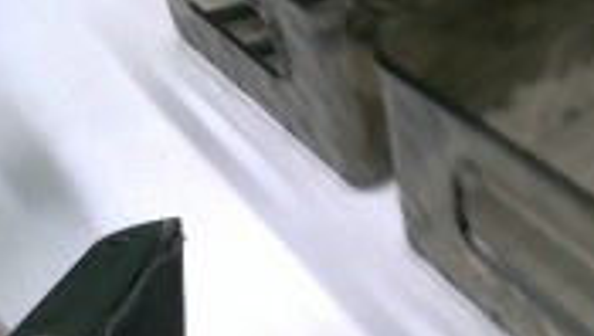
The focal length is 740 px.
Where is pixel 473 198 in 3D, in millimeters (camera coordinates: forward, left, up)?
(183, -44, -8)

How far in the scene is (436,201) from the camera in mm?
202

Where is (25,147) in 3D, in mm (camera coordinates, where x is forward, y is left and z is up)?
(323, 116, 8)

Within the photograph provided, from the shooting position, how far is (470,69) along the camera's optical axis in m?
0.24

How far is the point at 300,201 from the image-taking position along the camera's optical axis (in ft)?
0.87

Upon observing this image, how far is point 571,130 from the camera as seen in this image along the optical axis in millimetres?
263

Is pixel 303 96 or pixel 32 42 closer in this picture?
pixel 303 96

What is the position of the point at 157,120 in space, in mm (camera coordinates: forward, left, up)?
(318, 58, 20)

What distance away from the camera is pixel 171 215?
274 mm

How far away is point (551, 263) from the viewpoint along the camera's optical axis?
16.7 cm

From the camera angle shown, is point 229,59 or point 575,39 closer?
point 575,39

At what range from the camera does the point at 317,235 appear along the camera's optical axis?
0.25 metres

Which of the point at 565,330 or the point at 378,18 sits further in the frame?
the point at 378,18

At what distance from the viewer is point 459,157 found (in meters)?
0.18

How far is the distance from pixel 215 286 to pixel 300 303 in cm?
3.1

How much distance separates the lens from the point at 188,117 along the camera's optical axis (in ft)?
1.03

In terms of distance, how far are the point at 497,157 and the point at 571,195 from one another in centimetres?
2.2

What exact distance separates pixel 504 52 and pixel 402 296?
0.09 metres

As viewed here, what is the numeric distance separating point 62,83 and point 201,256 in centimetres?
14.3

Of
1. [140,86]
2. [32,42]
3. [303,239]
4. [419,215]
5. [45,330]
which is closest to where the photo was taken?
[45,330]

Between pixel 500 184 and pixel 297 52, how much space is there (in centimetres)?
9.5

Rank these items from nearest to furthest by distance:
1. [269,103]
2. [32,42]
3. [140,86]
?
[269,103] < [140,86] < [32,42]

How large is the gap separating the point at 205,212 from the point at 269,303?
5.2 cm
